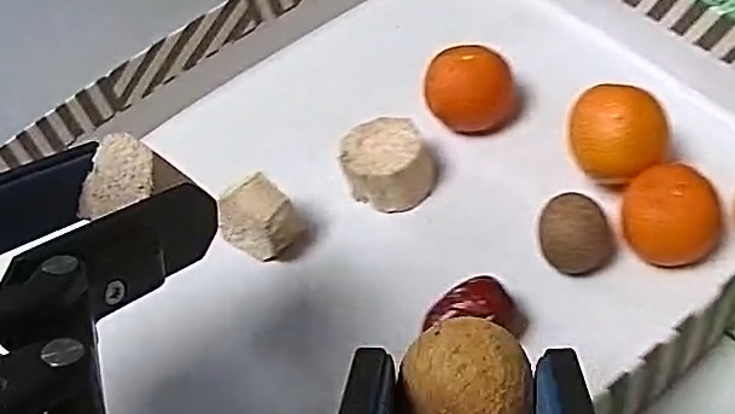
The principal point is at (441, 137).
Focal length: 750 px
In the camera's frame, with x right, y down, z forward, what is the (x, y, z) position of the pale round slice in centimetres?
(-2.1, -0.8, 24.6)
